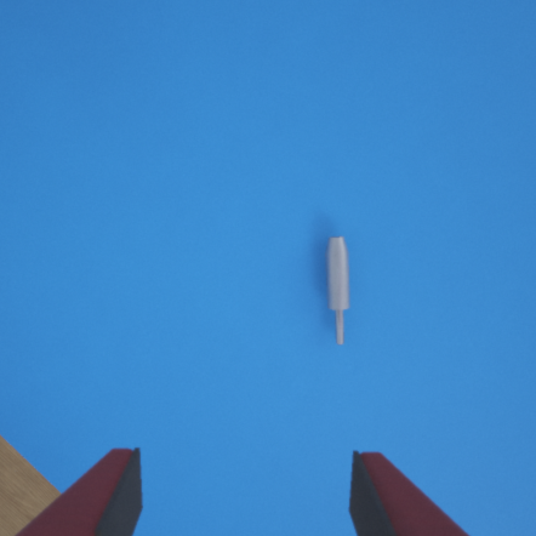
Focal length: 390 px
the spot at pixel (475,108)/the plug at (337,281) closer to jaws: The plug at (337,281)
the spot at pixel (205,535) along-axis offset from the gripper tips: 93 mm
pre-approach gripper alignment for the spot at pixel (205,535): Left: 23 mm; down: 104 mm
